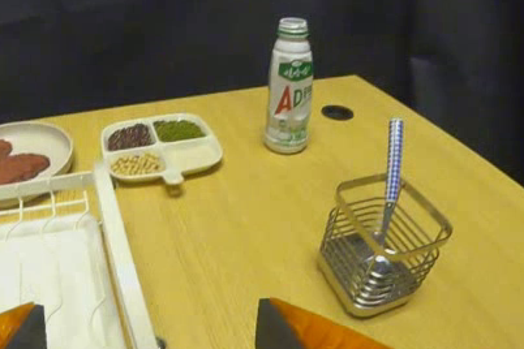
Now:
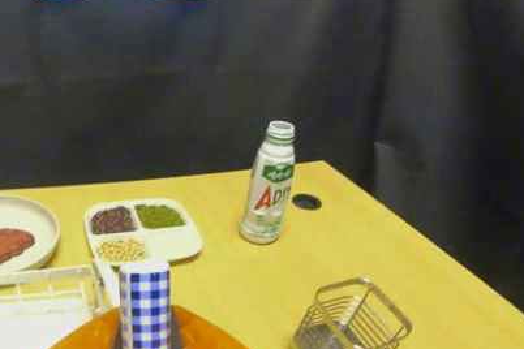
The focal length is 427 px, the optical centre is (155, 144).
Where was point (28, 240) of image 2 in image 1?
[43, 162]
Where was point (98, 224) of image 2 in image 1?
[114, 142]
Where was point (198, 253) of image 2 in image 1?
[218, 163]
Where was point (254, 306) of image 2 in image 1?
[279, 218]
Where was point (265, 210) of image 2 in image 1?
[286, 113]
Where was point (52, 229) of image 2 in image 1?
[67, 150]
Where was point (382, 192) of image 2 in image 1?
[422, 107]
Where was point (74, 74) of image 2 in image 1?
[87, 4]
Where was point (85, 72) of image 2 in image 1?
[97, 1]
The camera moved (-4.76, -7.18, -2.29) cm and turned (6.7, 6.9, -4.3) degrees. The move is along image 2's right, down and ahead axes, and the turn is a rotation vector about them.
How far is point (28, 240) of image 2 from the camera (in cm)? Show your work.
In image 1: (43, 162)
Lens distortion: too large to triangulate
Depth by eye ≈ 54.6 cm
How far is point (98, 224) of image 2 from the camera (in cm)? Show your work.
In image 1: (114, 142)
Lens distortion: too large to triangulate
Depth by eye ≈ 60.0 cm
